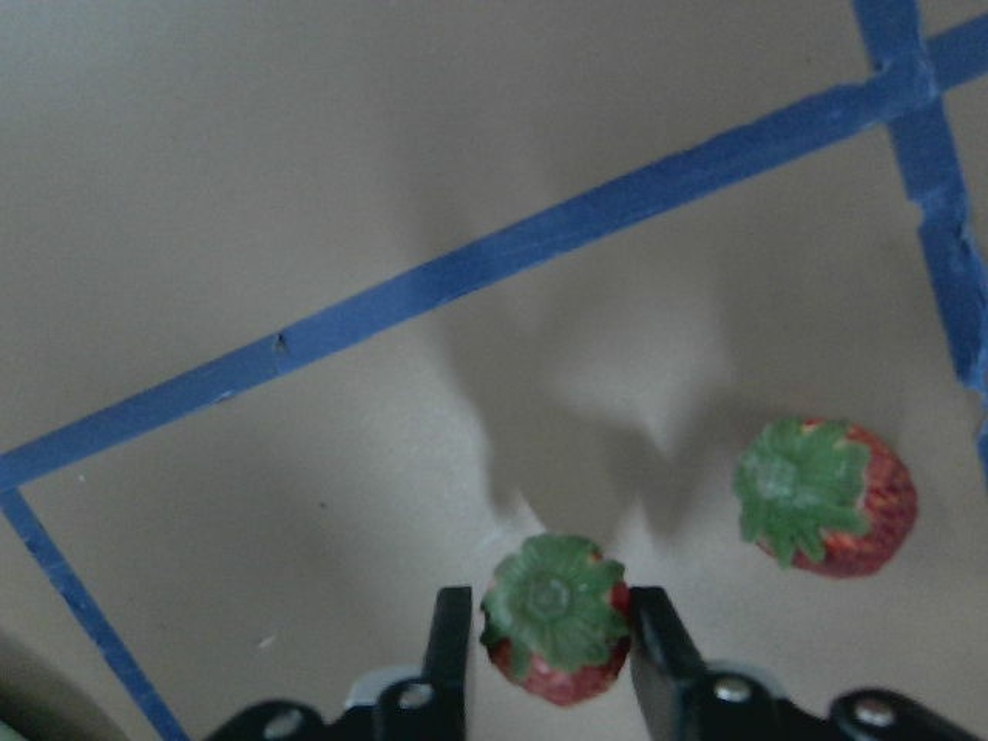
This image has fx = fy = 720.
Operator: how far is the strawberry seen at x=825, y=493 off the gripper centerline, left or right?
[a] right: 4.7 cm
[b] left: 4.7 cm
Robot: a
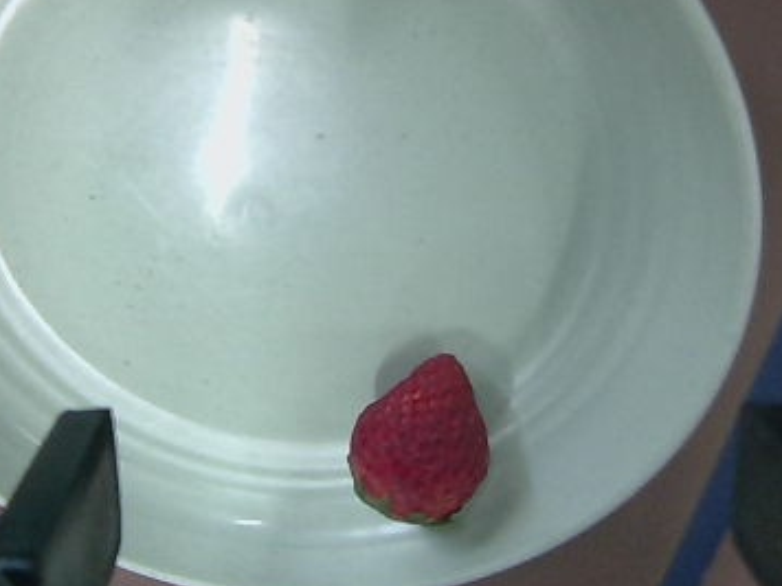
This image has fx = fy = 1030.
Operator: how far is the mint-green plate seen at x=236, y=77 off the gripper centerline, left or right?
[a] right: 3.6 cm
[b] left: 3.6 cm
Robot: b
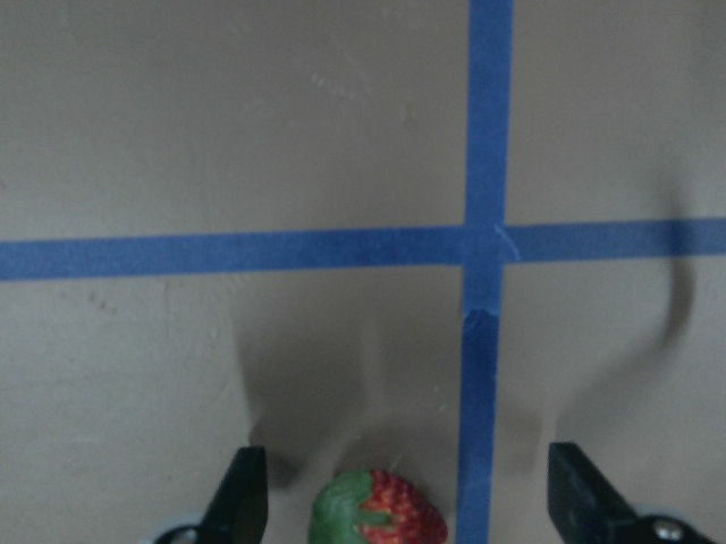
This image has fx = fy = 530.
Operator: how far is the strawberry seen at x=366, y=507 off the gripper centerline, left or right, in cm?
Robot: Left: 1.1 cm.
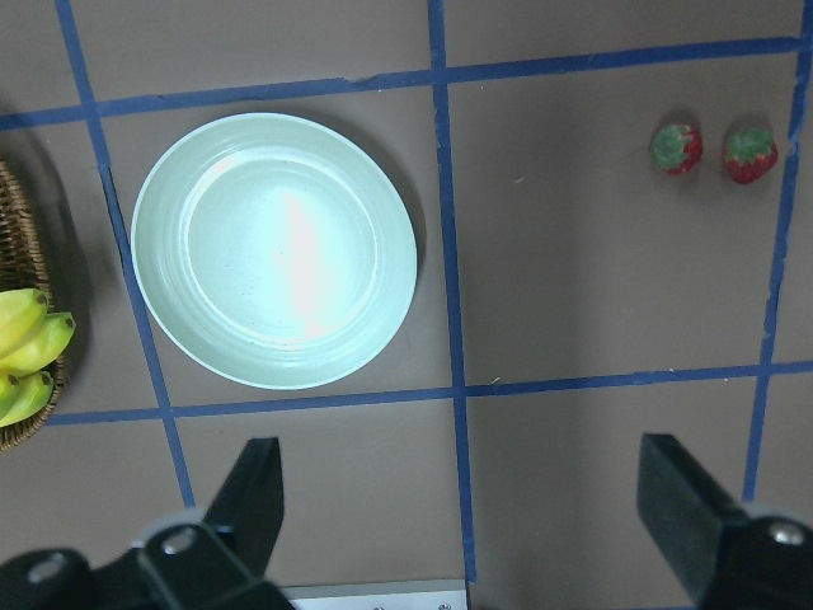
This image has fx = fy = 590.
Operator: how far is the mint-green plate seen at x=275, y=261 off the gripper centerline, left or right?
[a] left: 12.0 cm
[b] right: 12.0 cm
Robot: a
